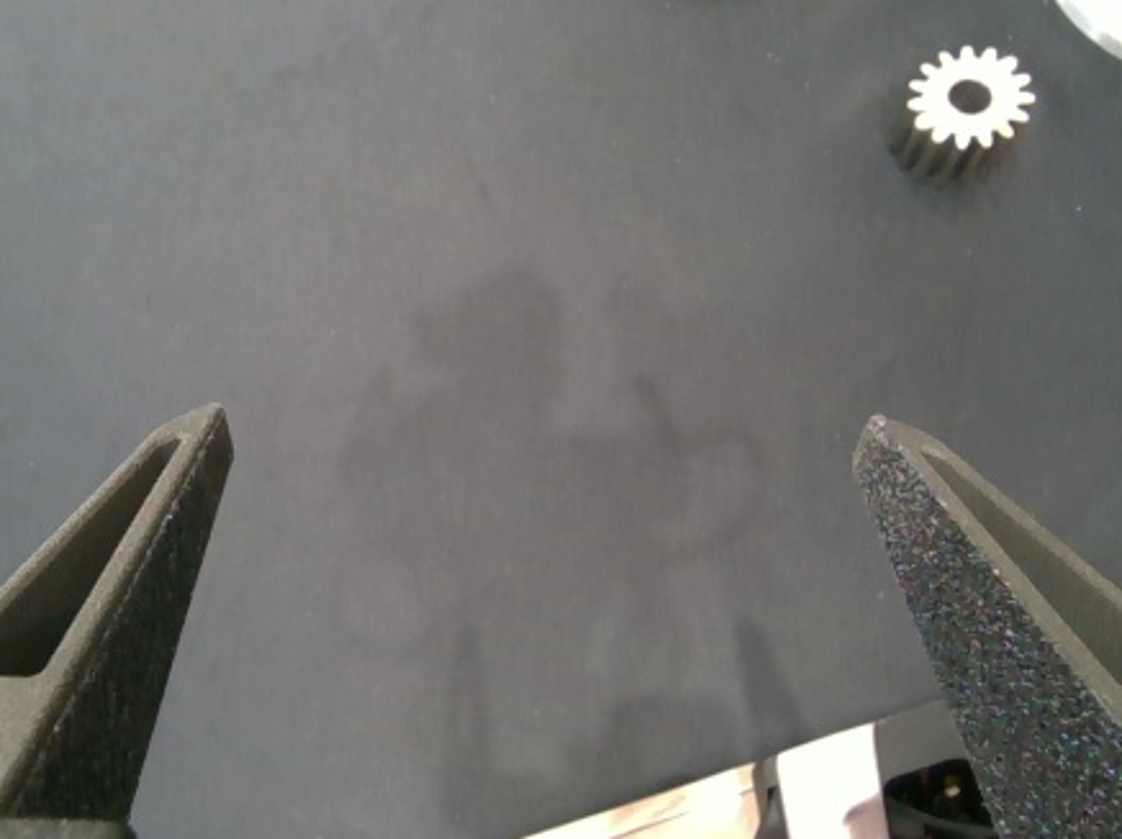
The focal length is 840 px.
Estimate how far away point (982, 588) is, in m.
0.093
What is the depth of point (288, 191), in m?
0.368
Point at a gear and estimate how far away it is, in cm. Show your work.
Location: (969, 103)
Opposite edges: (910, 97), (1016, 131)
Apparent size = sqrt((1016 - 910)^2 + (131 - 97)^2) = 111 px
Actual size: about 3.7 cm
Distance = focal length * actual size / apparent size = 840 * 3.7 / 111 = 28.0 cm
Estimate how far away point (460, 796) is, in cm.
29.9
